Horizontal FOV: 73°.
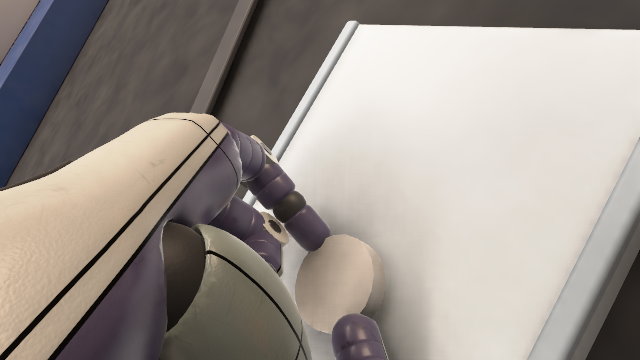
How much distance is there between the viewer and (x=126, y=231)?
0.231 ft

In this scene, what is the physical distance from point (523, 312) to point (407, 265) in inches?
1.60

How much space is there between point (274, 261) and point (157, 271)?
0.077m

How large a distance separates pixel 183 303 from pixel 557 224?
107mm

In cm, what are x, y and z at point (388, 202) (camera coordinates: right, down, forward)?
(2.7, 0.9, 17.0)

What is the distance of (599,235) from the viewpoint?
117mm

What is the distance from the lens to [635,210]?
11.5cm

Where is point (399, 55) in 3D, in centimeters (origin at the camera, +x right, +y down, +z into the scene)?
(3.7, -5.8, 20.3)

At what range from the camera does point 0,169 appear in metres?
0.666

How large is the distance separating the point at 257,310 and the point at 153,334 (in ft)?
0.069

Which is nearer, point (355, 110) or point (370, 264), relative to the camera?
point (370, 264)

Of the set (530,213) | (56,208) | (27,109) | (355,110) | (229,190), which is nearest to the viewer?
(56,208)

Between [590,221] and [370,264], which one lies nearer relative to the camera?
[590,221]

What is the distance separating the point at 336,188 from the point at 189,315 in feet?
0.392

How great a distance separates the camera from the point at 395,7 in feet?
0.820

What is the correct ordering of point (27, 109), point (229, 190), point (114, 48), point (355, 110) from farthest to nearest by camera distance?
point (27, 109) > point (114, 48) > point (355, 110) > point (229, 190)

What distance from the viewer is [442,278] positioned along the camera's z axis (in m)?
0.143

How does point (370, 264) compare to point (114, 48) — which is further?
point (114, 48)

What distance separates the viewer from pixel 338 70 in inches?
8.96

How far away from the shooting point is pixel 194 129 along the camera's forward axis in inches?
4.41

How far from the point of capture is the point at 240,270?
0.277 ft

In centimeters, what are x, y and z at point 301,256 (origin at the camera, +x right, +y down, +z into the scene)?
(-0.8, 3.3, 18.7)

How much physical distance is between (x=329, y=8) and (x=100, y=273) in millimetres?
269
